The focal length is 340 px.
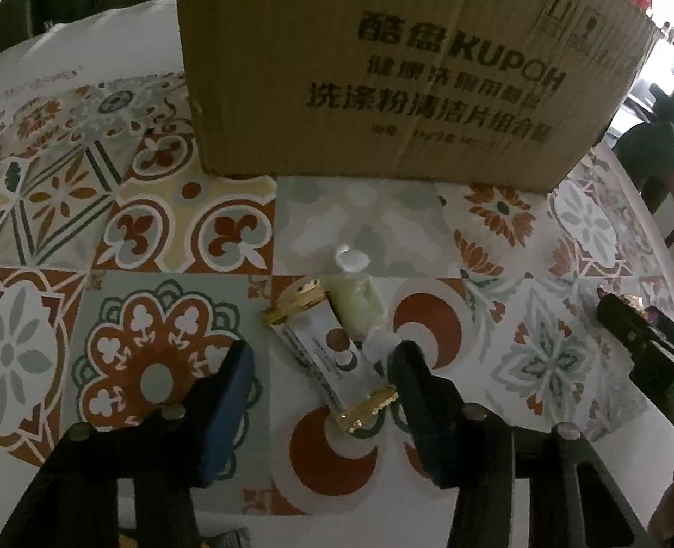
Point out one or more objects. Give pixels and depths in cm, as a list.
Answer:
- pale green wrapped candy [358, 297]: 13.5 cm
- brown cardboard box [399, 36]: 10.1 cm

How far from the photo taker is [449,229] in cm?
17.2

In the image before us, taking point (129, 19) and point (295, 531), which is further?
point (129, 19)

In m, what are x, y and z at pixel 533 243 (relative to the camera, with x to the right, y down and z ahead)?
(0.120, -0.018, 0.178)

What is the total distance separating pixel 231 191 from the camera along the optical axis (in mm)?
162

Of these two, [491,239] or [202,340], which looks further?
[491,239]

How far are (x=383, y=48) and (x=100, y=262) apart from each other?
0.517 feet

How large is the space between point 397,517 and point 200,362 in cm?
9.9

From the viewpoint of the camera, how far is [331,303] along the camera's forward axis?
0.137 metres

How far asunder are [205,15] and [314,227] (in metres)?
0.107

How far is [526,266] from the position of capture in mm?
168

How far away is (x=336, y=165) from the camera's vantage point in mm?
167

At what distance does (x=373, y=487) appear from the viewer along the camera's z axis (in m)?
0.107

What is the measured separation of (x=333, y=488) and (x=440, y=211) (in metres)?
0.146

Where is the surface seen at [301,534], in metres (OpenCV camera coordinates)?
(-0.012, 0.095, 0.095)

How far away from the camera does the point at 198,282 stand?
0.136 metres

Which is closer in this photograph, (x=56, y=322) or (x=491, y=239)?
(x=56, y=322)

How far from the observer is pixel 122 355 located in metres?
0.115
